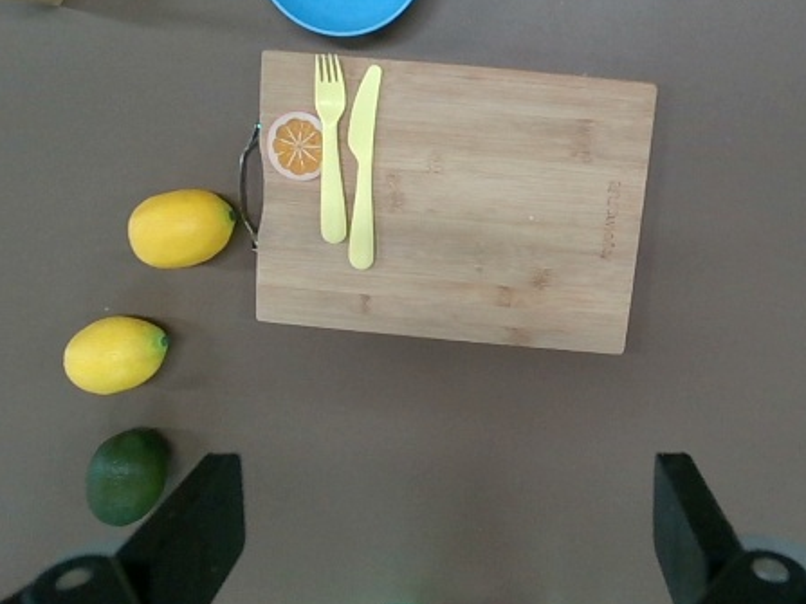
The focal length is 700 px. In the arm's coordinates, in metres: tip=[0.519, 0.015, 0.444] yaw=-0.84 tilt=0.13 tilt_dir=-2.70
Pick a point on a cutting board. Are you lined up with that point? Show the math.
Cutting board: at (507, 170)
Where the gripper would land: (501, 167)
Gap right in the picture ≈ 0.006 m
Gap up in the picture ≈ -0.003 m
Picture right, in the arm's axes = (cos(yaw), sin(yaw)) = (cos(-0.84), sin(-0.84)) = (0.667, -0.745)
Picture up, in the arm's axes = (-sin(yaw), cos(yaw)) = (0.745, 0.667)
Move = gap right · picture right + gap up · picture up = 0.006 · (0.667, -0.745) + (-0.003) · (0.745, 0.667) = (0.002, -0.006) m
Goal = tip + move = (0.519, 0.015) + (0.002, -0.006) = (0.521, 0.009) m
Distance to move = √(0.002² + (-0.006)²) = 0.006 m
Lined up (within 0.02 m)? 0.006 < 0.02, so yes
